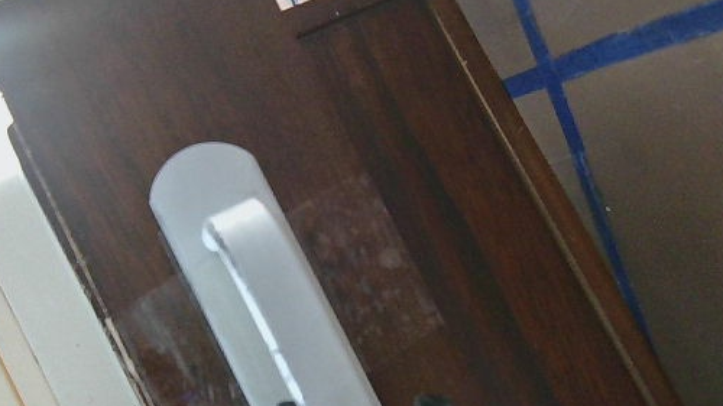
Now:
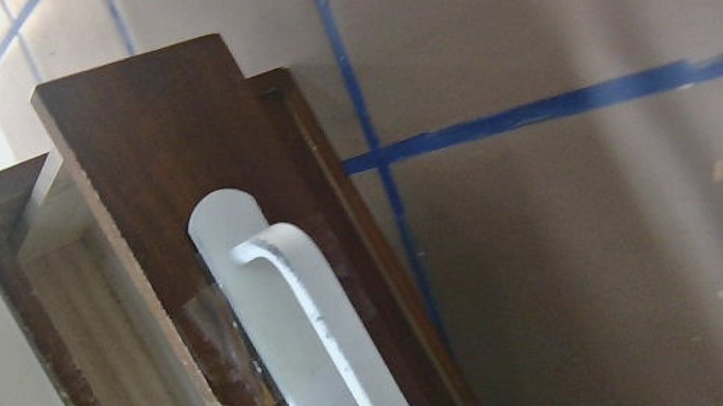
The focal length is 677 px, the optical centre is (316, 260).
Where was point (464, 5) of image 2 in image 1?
out of view
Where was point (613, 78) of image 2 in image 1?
out of view
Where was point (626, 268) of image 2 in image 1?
out of view
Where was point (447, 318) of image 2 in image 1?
[642, 299]
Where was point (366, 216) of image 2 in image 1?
[534, 153]
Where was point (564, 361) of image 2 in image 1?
out of view
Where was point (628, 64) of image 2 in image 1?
out of view
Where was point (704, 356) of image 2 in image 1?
out of view
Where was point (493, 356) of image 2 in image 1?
[708, 360]
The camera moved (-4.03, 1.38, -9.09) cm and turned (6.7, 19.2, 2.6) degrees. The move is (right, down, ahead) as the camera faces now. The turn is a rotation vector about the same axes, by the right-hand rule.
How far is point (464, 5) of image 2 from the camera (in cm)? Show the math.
Match in image 1: out of view, so can't triangulate
Depth: about 30.7 cm
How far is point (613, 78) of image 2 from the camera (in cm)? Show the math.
Match in image 1: out of view, so can't triangulate
Depth: about 27.3 cm
